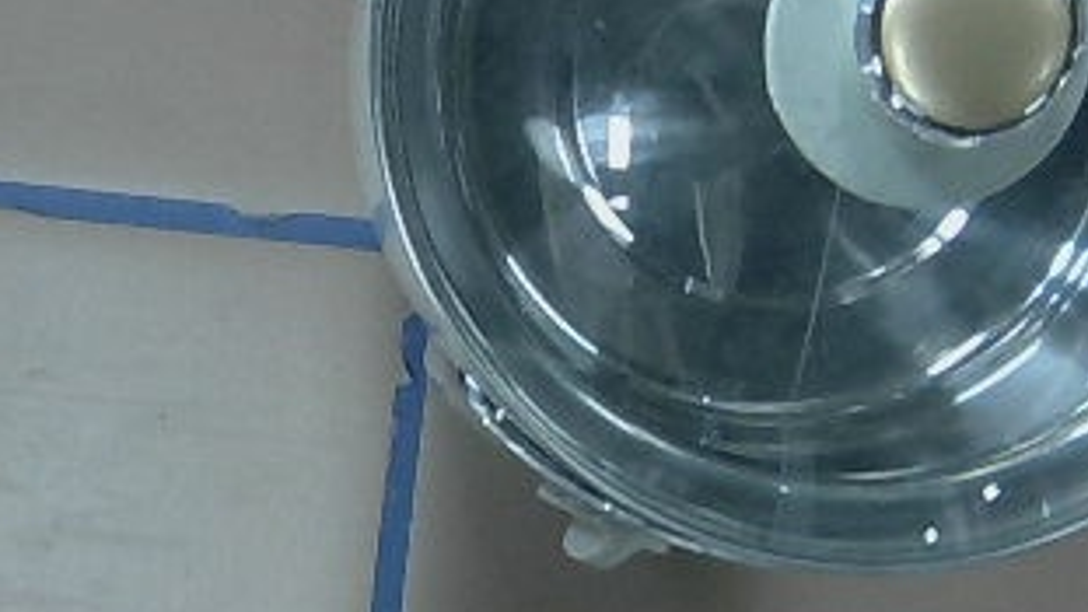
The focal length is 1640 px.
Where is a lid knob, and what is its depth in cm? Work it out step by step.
Location: (977, 15)
Endpoints: (876, 31), (1072, 31)
Span in the image = 1072 − 876 = 196 px
Physical span ≈ 3.8 cm
Depth = focal length × physical span / span in the image = 1640 × 3.8 / 196 = 31.8 cm
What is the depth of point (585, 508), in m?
0.41
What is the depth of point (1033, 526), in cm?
38.4
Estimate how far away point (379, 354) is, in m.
0.52
